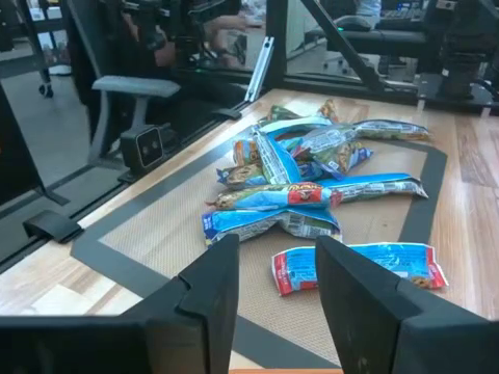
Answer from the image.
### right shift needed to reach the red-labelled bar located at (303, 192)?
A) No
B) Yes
B

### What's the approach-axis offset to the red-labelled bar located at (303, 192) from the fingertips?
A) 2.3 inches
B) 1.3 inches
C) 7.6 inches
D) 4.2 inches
C

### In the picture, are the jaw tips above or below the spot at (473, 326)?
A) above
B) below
A

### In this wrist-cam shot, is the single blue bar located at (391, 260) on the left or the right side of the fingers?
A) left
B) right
B

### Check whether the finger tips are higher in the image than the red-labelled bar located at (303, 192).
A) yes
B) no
B

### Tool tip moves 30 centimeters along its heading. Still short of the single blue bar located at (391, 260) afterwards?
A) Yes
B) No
B

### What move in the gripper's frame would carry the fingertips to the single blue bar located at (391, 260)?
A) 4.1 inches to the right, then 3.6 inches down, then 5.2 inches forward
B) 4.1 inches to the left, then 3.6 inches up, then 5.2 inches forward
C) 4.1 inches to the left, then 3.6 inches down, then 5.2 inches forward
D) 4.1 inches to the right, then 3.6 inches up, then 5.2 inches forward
A

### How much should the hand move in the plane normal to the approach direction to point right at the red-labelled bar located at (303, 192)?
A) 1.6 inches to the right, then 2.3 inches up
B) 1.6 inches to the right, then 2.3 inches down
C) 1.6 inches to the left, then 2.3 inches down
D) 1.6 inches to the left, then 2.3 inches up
B

